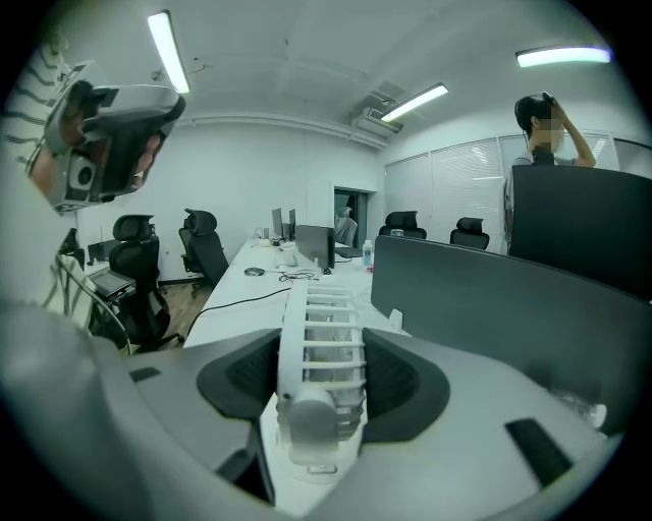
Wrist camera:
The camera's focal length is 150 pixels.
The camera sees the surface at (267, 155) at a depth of 2.4m.
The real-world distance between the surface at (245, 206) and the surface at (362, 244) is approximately 2.8m.
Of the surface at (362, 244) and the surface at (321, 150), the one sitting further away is the surface at (362, 244).
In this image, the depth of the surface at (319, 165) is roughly 2.8m.
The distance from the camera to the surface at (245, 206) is 2.4m.
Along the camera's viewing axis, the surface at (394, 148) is 2.7m out.
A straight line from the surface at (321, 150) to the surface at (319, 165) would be 0.3m long.
